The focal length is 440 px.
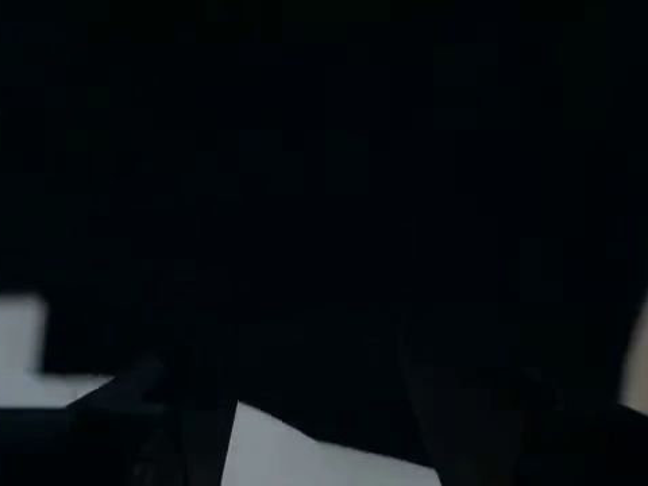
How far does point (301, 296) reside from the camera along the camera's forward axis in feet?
0.778

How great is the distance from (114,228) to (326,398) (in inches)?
5.80

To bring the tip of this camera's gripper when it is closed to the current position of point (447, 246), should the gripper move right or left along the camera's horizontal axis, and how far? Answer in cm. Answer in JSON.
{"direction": "right", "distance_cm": 6.7}

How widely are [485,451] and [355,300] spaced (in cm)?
17.0

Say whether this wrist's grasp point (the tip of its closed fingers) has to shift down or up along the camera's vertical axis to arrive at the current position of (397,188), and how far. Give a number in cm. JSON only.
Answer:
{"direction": "up", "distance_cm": 5.0}

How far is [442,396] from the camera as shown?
84 mm

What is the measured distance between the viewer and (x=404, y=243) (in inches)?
9.58

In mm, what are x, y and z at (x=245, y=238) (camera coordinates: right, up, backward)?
(-42, 3, -231)

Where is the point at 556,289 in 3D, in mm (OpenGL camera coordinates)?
(134, -27, -263)

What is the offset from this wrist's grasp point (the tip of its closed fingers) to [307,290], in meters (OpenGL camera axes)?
(-0.010, -0.006, -0.127)

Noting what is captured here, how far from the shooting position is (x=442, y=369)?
8.4cm

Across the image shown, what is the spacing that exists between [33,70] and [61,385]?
168 mm

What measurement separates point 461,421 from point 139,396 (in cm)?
5.4

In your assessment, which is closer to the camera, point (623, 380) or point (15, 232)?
point (15, 232)

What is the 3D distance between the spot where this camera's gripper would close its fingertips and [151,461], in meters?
0.064

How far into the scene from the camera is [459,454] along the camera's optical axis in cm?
7.8

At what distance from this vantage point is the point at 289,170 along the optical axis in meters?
0.231

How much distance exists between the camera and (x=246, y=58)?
0.731 ft

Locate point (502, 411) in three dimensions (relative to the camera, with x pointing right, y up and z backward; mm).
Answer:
(26, -25, -66)

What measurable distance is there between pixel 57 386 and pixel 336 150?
0.201 meters

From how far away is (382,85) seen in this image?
234 millimetres

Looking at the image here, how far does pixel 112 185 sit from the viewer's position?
22.0 centimetres

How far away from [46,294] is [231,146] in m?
0.128
